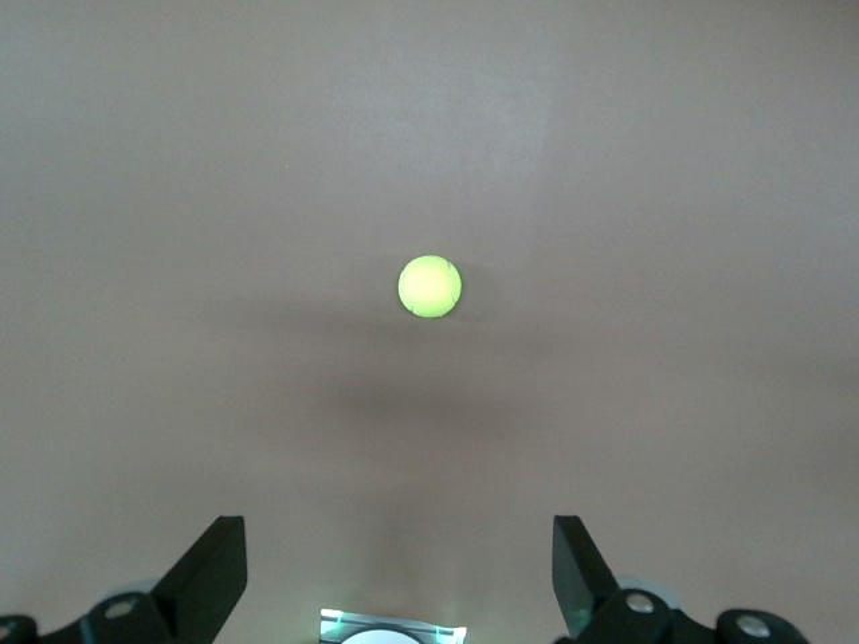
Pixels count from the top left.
(1) What would you say the width of the tennis ball is?
Solution: ~6.3 cm
(2) Estimate the distance between the camera and the tennis ball.
Solution: ~51.7 cm
